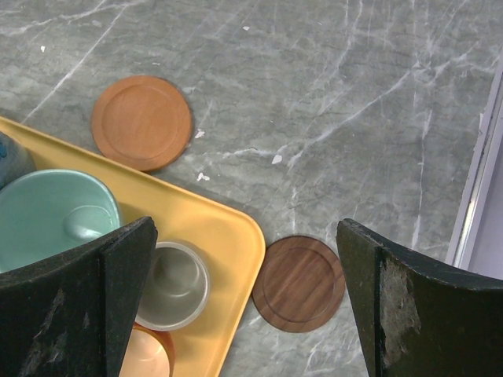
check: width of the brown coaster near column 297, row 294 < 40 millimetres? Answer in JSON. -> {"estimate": false}
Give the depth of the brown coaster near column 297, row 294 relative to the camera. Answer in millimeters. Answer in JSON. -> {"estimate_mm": 291}
